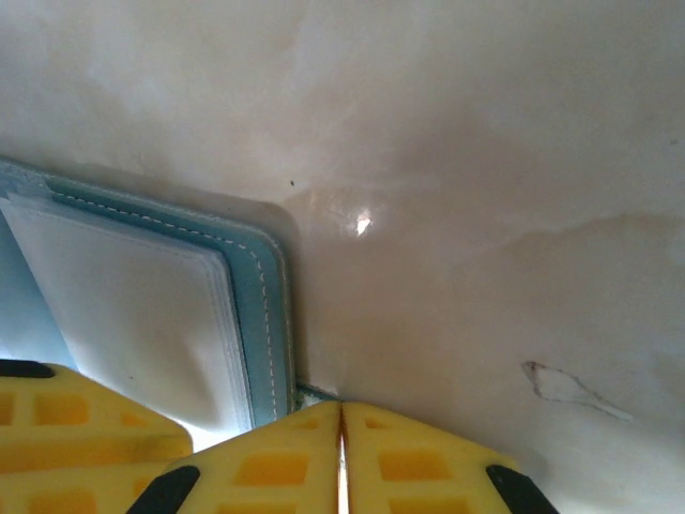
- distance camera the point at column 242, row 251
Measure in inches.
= 2.9
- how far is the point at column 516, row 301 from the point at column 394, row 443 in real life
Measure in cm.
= 3.1
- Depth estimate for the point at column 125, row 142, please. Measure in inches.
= 3.1
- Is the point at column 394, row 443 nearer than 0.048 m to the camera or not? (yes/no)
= No
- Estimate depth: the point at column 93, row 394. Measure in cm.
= 9.5
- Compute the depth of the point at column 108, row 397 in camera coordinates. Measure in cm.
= 9.6
